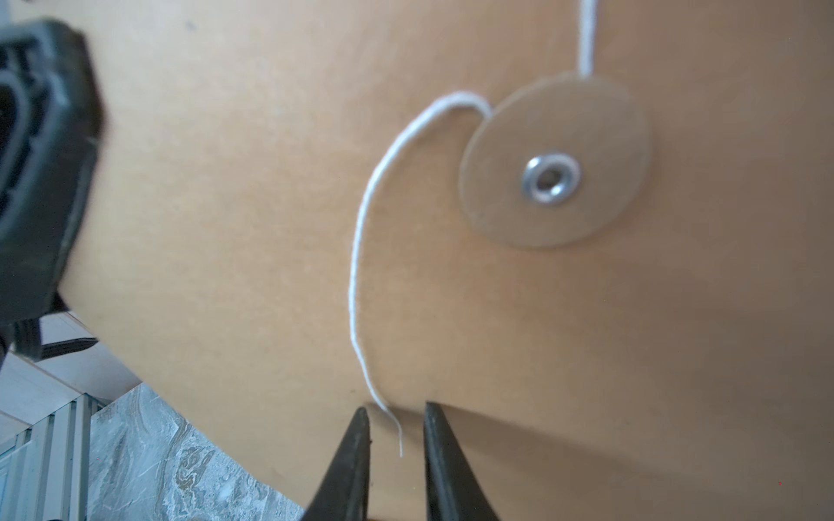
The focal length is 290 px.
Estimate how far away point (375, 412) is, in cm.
10.3
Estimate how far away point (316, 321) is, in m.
0.086
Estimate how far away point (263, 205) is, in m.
0.066
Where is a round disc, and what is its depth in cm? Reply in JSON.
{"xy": [574, 116], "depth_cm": 4.8}
